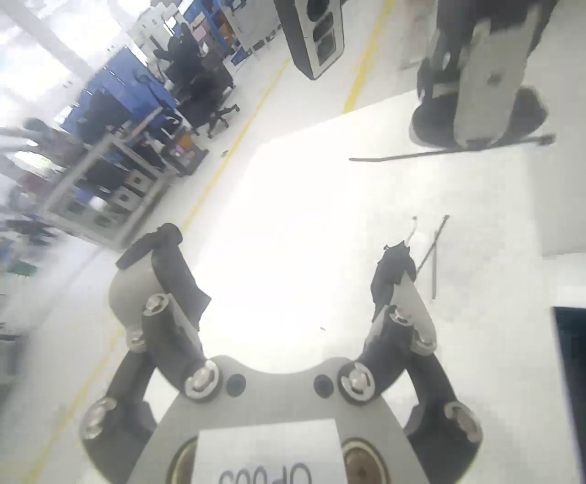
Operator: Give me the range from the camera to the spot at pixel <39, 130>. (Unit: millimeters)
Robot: 2371mm.
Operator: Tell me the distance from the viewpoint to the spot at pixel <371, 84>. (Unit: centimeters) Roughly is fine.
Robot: 174cm.
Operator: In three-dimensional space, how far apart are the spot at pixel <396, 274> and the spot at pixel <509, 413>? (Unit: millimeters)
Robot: 206mm.
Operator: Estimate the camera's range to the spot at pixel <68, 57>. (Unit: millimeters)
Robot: 4148mm.
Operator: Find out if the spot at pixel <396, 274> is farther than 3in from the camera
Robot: Yes.
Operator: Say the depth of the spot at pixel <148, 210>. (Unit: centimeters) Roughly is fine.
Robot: 295cm.
